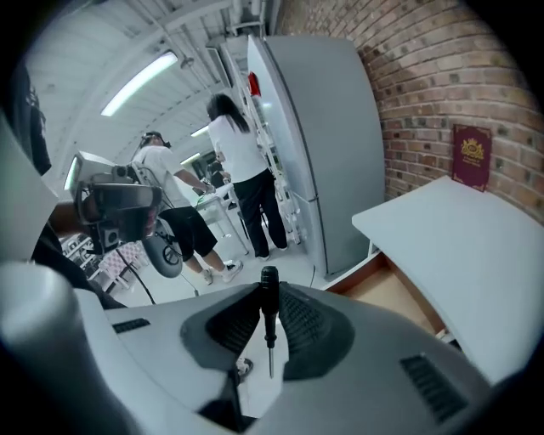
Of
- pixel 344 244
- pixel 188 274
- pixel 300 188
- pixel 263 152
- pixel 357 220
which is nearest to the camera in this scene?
pixel 357 220

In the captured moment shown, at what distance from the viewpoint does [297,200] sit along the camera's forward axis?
2.738 feet

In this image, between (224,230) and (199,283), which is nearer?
(199,283)

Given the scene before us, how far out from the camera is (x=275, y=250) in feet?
4.59

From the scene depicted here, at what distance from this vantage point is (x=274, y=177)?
1085 mm

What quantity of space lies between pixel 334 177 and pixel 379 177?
0.32 metres

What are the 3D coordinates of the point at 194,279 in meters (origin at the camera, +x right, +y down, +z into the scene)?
(-0.943, 0.730, 1.356)

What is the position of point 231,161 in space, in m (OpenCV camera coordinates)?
(-0.284, -0.417, 0.852)

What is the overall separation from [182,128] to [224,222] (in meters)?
3.66

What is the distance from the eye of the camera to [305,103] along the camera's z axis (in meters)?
0.42

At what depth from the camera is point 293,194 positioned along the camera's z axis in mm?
855

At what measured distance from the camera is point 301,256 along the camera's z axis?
1.22m

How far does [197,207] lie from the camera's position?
1126 mm

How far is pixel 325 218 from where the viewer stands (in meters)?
0.67

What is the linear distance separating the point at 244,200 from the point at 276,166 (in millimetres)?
391

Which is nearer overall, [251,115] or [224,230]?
[251,115]

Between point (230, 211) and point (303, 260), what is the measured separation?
214.3cm

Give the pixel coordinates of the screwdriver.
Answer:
(269, 316)
